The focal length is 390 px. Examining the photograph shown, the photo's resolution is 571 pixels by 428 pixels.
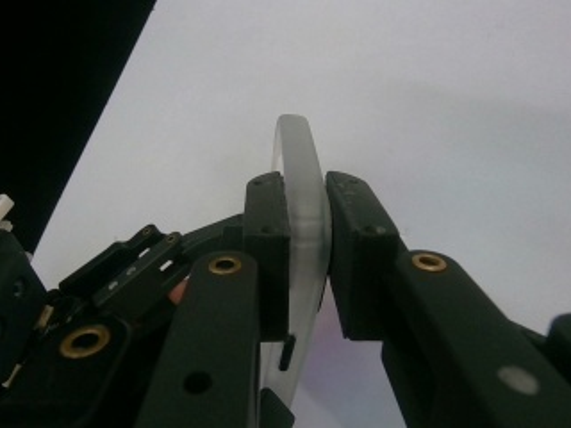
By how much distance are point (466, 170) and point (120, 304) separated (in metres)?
0.177

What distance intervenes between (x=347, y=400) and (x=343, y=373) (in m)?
0.013

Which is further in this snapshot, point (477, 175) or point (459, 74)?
point (459, 74)

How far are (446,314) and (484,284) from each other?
0.433 feet

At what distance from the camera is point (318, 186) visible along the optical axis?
103mm

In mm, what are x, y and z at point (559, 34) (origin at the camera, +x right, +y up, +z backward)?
(131, 86, -188)

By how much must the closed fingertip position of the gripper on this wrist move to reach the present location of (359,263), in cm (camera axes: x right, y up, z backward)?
(0.9, -0.4, 3.3)

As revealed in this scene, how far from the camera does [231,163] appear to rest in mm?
301

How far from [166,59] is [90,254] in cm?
21.6

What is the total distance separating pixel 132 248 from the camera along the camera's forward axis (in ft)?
0.635

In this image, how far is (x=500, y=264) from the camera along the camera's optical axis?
0.175m

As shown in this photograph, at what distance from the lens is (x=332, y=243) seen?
0.313ft

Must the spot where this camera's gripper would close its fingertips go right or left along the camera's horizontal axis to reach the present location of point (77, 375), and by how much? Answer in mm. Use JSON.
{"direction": "left", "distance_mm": 35}

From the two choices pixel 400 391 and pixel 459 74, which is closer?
pixel 400 391

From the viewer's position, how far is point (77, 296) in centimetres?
17.5

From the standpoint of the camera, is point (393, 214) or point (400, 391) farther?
point (393, 214)

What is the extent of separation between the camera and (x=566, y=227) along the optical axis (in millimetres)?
164

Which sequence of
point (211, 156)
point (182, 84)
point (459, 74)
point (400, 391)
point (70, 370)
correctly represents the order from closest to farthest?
1. point (70, 370)
2. point (400, 391)
3. point (459, 74)
4. point (211, 156)
5. point (182, 84)

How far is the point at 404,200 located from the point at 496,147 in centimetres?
5.1

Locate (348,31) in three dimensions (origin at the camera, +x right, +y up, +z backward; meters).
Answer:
(0.044, 0.126, -0.268)

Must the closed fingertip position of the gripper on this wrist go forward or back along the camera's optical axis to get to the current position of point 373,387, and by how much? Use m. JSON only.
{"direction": "forward", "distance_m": 0.080}

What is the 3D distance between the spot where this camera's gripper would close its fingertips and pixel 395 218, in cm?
11.1

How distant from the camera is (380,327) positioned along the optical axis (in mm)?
83

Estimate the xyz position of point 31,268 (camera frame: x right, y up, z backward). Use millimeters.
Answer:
(-103, -22, -153)

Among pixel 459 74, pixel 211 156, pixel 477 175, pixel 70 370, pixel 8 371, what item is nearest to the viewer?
pixel 70 370

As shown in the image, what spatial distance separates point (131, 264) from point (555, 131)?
206 millimetres

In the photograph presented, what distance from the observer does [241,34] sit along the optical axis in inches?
13.33
